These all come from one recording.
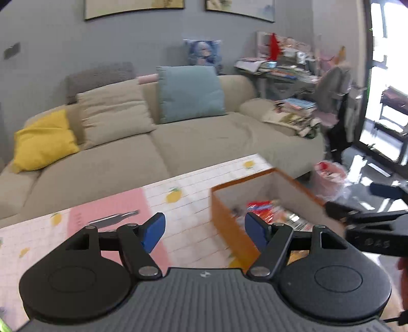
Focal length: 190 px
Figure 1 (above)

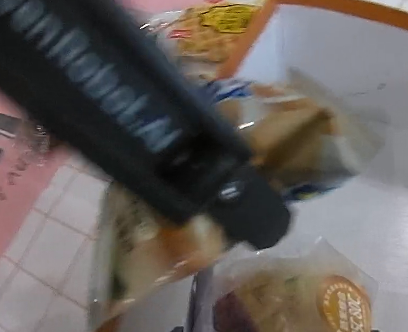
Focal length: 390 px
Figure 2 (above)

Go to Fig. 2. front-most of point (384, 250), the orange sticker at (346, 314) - The orange sticker at (346, 314).
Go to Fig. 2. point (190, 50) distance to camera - 383 millimeters.
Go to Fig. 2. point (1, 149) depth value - 385 millimeters.
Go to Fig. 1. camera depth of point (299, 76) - 1105 millimeters.
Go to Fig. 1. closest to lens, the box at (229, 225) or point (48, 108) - The box at (229, 225).
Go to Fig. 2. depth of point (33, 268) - 299 millimeters.
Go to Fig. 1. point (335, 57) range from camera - 1549 millimeters.
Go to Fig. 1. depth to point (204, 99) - 1211 millimeters.
